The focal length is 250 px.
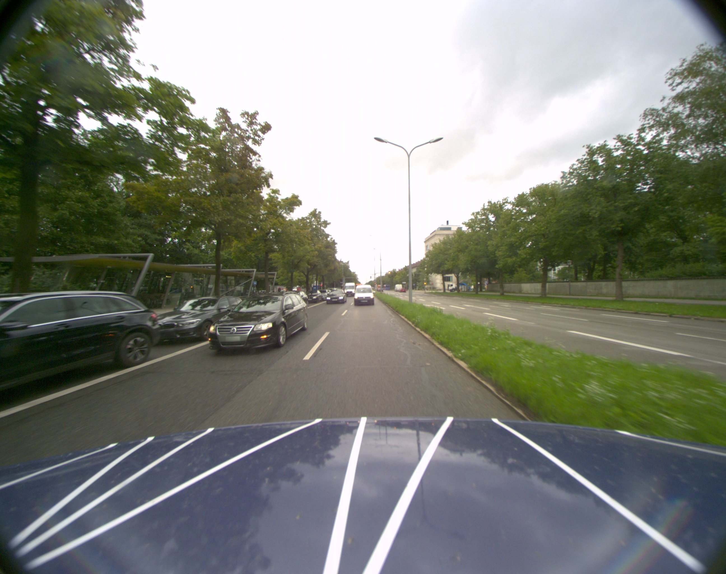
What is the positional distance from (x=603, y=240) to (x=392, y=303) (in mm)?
19671

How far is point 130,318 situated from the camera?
5616 millimetres

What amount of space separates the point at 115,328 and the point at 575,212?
25.9 m

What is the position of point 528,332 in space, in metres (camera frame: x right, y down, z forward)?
(5.74, 1.48, 8.91)

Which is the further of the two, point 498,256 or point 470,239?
point 470,239

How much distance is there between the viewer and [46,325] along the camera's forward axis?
5307 millimetres

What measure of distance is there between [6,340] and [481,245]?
3743cm

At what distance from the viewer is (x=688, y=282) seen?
2372cm

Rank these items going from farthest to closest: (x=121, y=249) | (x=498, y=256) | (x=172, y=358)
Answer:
(x=498, y=256) → (x=121, y=249) → (x=172, y=358)

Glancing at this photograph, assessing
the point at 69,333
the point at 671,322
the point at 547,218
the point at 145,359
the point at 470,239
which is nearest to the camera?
the point at 69,333

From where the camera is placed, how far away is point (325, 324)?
38.7 ft

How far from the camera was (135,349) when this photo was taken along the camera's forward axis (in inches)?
219

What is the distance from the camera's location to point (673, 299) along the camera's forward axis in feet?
68.0

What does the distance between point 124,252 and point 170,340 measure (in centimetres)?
2137

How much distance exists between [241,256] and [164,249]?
23837 mm

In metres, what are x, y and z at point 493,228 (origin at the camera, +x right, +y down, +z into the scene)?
(18.57, -8.91, 36.75)

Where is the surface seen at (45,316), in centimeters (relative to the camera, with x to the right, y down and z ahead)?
(-651, 55, 520)

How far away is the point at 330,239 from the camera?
36.4 m

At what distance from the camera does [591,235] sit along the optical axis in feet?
74.0

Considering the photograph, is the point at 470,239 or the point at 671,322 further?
the point at 470,239

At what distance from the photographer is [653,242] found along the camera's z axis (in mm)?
42660

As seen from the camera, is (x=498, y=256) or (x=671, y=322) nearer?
(x=671, y=322)

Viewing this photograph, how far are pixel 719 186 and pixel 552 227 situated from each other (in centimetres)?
904
